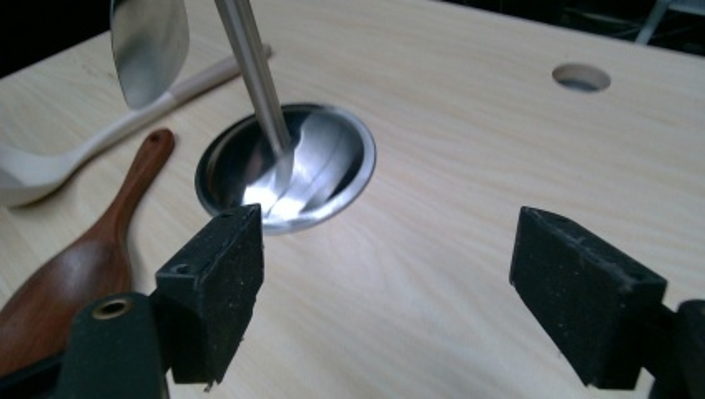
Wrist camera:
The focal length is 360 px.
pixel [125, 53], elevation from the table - 117 mm
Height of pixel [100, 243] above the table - 15 mm
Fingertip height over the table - 114 mm
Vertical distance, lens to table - 206 mm
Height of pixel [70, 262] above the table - 16 mm
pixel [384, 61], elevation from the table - 0 mm
